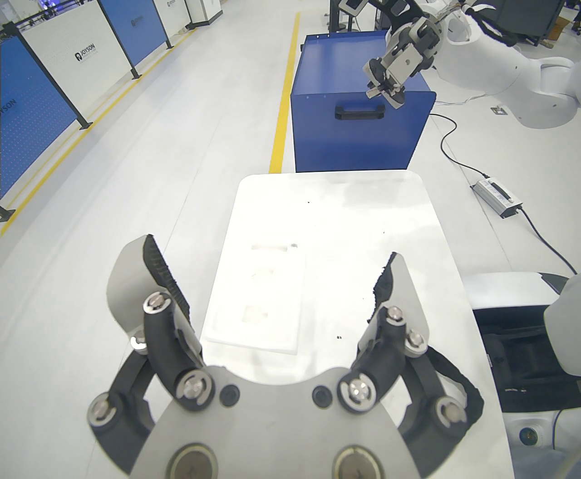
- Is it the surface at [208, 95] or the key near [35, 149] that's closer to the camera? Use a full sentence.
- I can't answer that: there isn't a key in the photo.
- Camera distance of the blue cabinet near [353, 136]? I need it in feet. Tell me briefly.
- The depth of the blue cabinet near [353, 136] is 2.3 ft.
